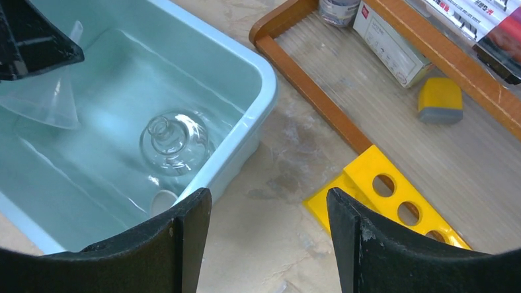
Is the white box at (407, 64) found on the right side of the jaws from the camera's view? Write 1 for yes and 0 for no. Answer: 1
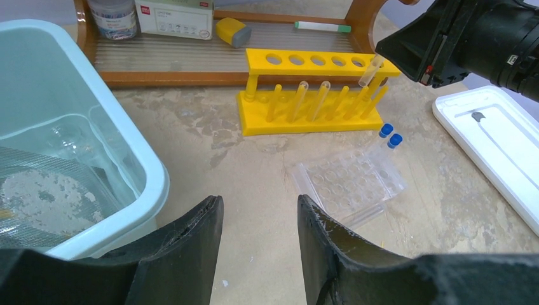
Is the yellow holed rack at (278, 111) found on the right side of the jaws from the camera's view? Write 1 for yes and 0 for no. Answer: 1
